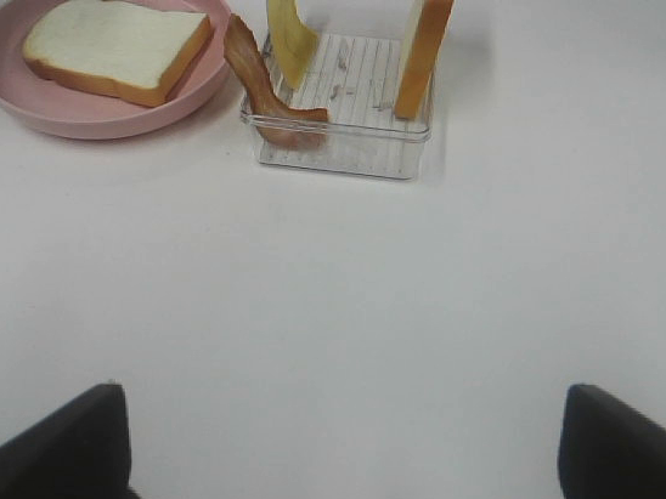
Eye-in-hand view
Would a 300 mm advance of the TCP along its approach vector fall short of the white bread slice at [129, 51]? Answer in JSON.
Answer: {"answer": true}
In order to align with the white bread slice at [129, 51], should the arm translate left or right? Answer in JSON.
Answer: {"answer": "left"}
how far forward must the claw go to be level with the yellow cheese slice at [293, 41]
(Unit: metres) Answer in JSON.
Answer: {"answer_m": 0.427}
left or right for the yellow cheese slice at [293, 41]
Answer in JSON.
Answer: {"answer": "left"}
